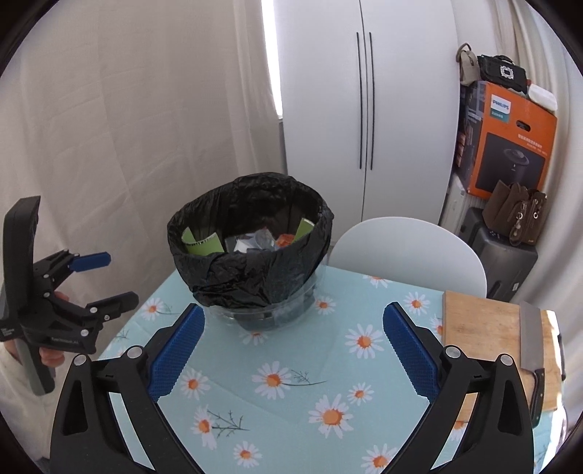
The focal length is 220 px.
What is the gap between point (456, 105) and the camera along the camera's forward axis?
0.72 meters

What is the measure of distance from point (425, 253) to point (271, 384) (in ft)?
1.34

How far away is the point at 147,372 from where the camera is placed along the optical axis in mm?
58

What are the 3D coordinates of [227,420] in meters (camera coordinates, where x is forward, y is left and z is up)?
(0.237, 0.091, -0.257)

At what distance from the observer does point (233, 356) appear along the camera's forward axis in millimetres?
326

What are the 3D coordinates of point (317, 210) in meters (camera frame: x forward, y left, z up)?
(0.339, -0.041, 0.048)

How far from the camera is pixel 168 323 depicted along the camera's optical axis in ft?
1.24

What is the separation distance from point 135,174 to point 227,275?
54.4 cm

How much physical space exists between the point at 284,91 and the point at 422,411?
1425 millimetres

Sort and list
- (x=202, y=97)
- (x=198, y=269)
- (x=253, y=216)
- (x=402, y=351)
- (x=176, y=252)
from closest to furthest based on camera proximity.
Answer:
(x=402, y=351), (x=198, y=269), (x=176, y=252), (x=253, y=216), (x=202, y=97)

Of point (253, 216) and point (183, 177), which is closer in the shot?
point (253, 216)

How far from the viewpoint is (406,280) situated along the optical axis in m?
0.46

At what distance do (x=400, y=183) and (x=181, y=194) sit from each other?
1.10 meters

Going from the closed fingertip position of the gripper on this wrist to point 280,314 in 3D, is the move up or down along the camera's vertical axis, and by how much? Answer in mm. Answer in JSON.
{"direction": "down", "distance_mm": 63}

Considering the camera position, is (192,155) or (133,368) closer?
(133,368)

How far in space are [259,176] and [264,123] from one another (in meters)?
0.83

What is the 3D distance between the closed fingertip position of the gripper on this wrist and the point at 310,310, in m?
0.27

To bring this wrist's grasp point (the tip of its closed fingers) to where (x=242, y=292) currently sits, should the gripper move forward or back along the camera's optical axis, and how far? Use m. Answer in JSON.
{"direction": "forward", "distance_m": 0.092}

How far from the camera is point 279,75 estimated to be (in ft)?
3.35

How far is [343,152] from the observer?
1177 mm

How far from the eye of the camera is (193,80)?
0.58 m

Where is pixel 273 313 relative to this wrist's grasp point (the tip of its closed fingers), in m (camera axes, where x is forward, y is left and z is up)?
(0.162, 0.025, -0.059)

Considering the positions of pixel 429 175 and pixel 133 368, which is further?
pixel 429 175

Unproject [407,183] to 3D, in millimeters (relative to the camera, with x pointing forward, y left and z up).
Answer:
(1110, -659, 328)

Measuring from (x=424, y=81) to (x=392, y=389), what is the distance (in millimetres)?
1217

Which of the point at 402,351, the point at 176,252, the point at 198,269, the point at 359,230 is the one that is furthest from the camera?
the point at 359,230

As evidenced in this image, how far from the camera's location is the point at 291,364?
30.9 cm
